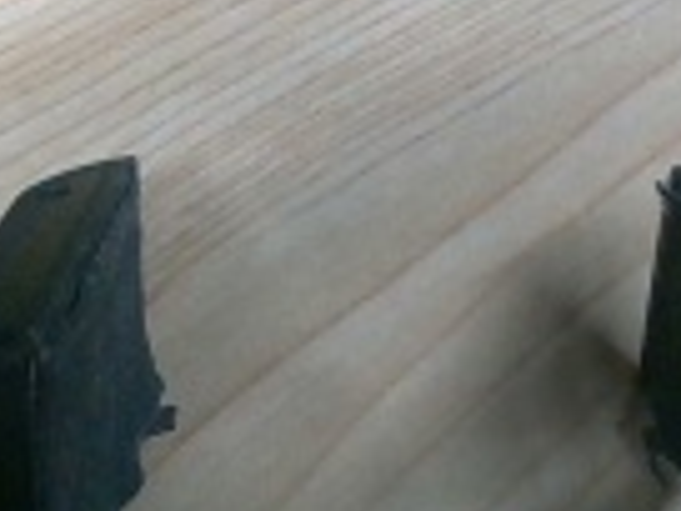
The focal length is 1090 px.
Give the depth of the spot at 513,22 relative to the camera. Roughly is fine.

It's 13 cm away.

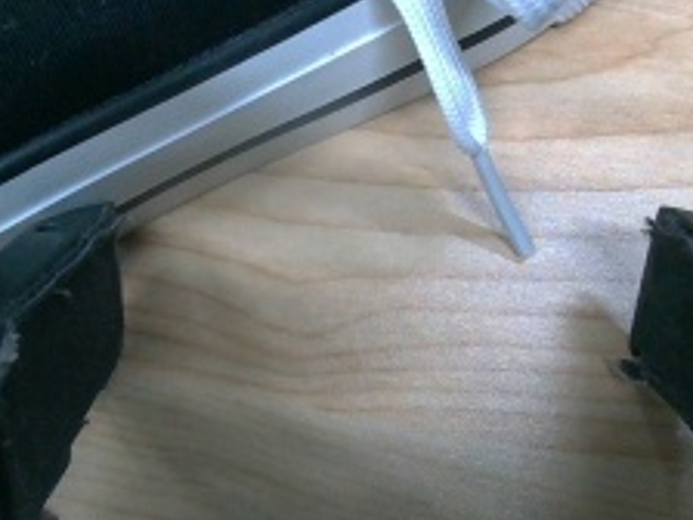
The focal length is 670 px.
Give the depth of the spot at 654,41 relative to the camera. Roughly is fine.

It's 13 cm away.

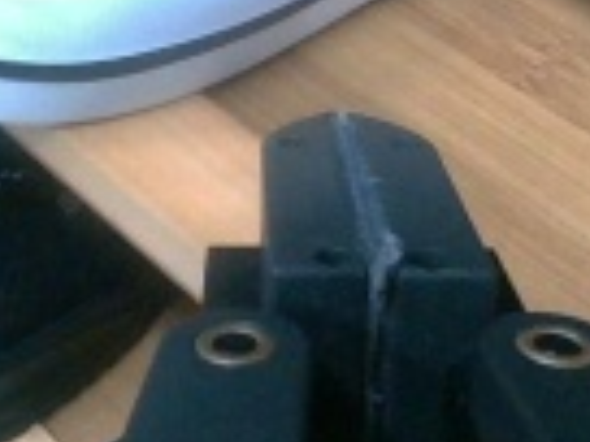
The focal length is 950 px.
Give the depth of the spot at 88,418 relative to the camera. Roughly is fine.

It's 29 cm away.

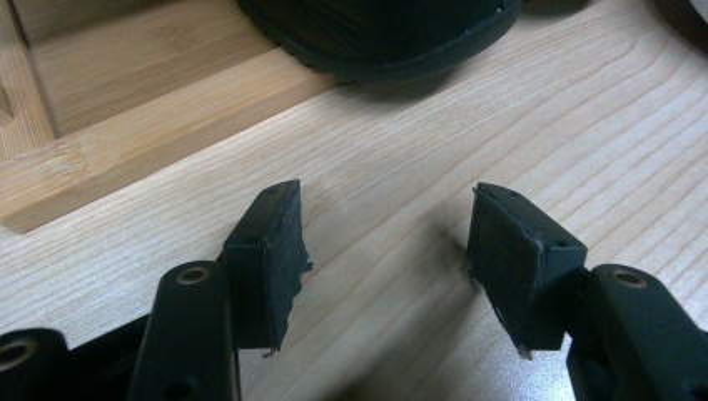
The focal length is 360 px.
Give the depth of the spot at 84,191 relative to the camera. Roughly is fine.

It's 11 cm away.

